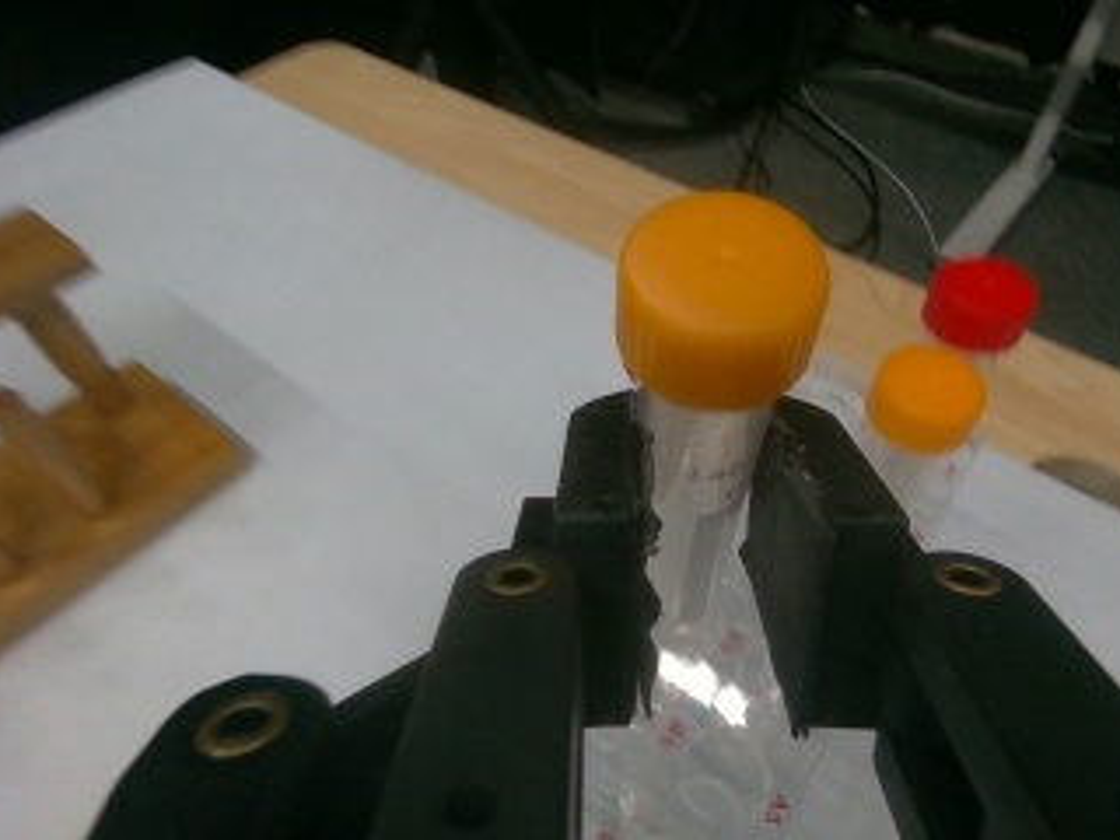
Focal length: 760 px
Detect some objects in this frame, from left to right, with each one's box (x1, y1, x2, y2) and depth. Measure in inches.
clear plastic container: [584, 192, 830, 840], 2.8 in
orange-capped bottle: [616, 192, 830, 626], 2.8 in
clear plastic container: [864, 343, 987, 542], 5.7 in

